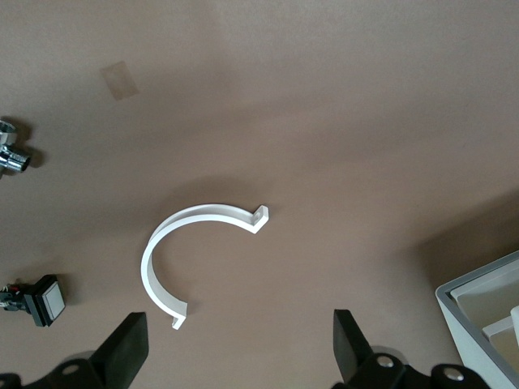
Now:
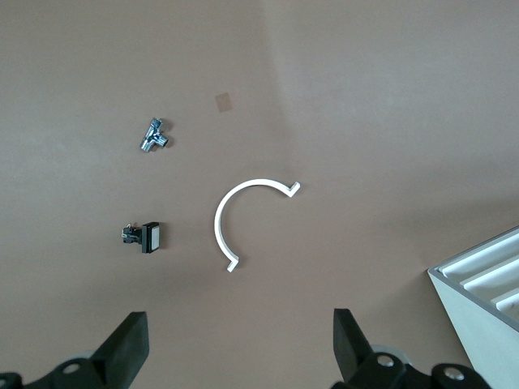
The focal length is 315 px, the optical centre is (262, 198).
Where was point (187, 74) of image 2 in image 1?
[30, 24]
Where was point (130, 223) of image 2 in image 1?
[8, 282]
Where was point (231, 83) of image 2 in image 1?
[127, 42]
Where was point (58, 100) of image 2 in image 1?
out of view
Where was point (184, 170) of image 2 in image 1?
[75, 200]
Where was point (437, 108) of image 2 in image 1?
[491, 72]
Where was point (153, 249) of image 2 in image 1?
[54, 317]
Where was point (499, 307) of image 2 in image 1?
out of view
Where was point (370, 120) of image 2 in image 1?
[380, 99]
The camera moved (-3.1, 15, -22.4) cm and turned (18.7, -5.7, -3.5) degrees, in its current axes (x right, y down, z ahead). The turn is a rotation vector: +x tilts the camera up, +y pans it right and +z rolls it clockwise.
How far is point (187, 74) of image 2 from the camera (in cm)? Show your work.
Match in image 1: (30, 24)
Lens distortion: small
Without the rotation = (30, 24) rotated by (-18.7, 5.7, 3.5) degrees = (104, 137)
Disparity in x = 104 - 187 = -83 px
Pixels from centre = 104 - 262 = -158 px
Depth = (focal length · move right - pixels from centre · move ahead) / disparity = (315 · (-3.1) - (-158) · (-22.4)) / (-83) = (-976.5 - 3539.2) / (-83) = -4515.7 / (-83) = 54.4 cm
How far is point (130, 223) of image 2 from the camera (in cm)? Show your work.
Match in image 1: (8, 282)
Lens distortion: small
Without the rotation = (8, 282) rotated by (-18.7, 5.7, 3.5) degrees = (17, 378)
Disparity in y = 378 - 223 = 155 px
Pixels from centre = 378 - 198 = 180 px
Depth = (focal length · move down - pixels from centre · move ahead) / disparity = (315 · 15 - 180 · (-22.4)) / 155 = (4725 - (-4032)) / 155 = 8757 / 155 = 56.5 cm
